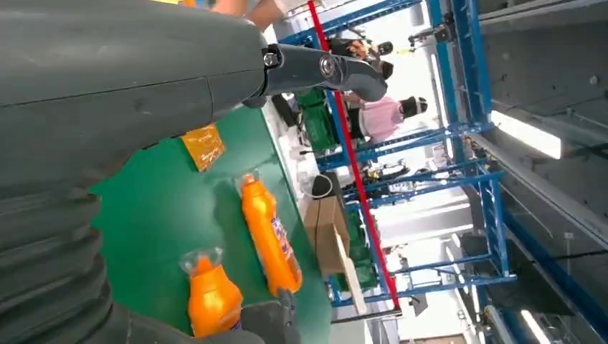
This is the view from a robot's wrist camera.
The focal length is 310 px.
depth of the spot at pixel (188, 316) -> About 42.6 centimetres from the camera.
How far from the camera would you say the spot at pixel (192, 327) is? -> I'd say 41.1 centimetres.
Kindly provide the distance between the spot at pixel (188, 316) and the spot at pixel (192, 327). -> approx 2.0 centimetres
